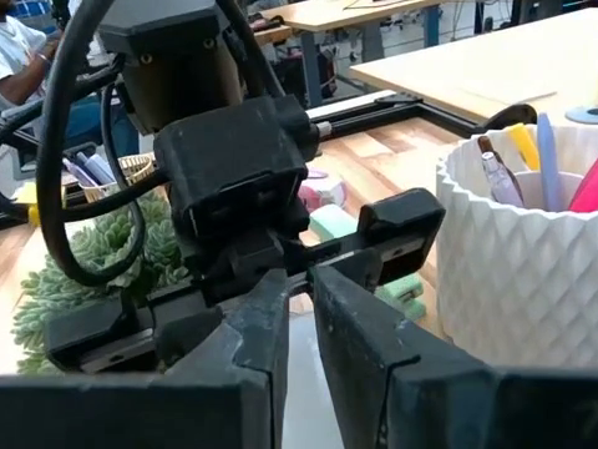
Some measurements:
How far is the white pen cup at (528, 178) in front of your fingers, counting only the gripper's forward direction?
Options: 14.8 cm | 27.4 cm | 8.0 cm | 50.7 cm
14.8 cm
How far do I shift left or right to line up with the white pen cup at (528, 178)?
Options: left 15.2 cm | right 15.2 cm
right 15.2 cm
